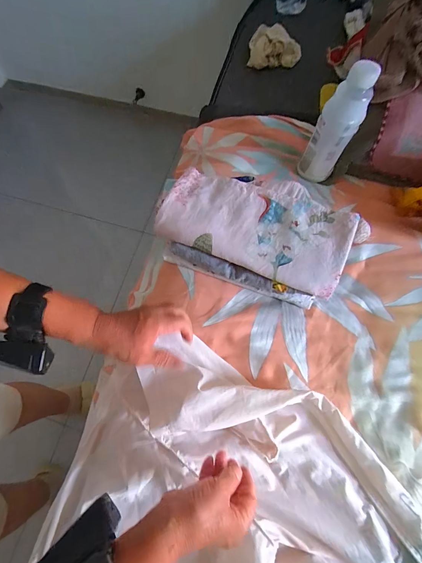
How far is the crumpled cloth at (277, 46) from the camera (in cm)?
68.0
